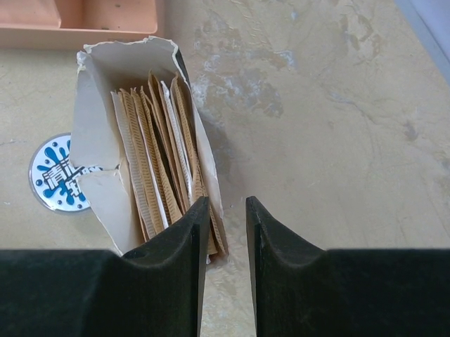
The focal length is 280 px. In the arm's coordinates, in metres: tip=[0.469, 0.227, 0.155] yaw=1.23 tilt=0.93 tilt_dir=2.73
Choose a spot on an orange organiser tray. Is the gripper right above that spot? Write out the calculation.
Orange organiser tray: pixel (31, 24)
Going straight down, the gripper lands at: (215, 191)
Offset right in the picture ≈ -0.168 m
Offset up in the picture ≈ 0.153 m
Picture right, in the arm's axes = (cos(yaw), sin(yaw)) = (cos(1.23), sin(1.23)) = (0.334, 0.942)
Picture up, in the arm's axes = (-sin(yaw), cos(yaw)) = (-0.942, 0.334)
Move = offset right · picture right + offset up · picture up = -0.168 · (0.334, 0.942) + 0.153 · (-0.942, 0.334) = (-0.200, -0.107) m
Target = tip + move = (0.469, 0.227) + (-0.200, -0.107) = (0.269, 0.120) m
Length of the move = √((-0.200)² + (-0.107)²) = 0.227 m
Lined up (within 0.02 m)? 0.227 ≥ 0.02, so no
